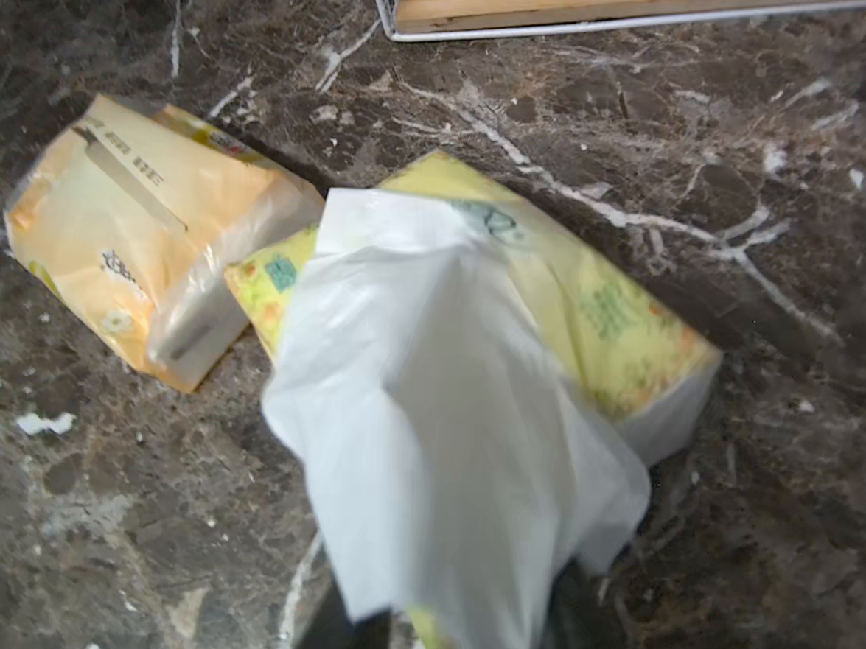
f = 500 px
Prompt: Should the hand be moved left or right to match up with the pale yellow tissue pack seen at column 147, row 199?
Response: Left.

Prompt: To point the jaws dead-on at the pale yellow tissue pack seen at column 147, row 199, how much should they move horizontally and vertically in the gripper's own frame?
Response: Left by 12.2 cm, then up by 2.2 cm.

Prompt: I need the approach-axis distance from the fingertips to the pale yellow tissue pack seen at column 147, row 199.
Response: 12.2 cm.

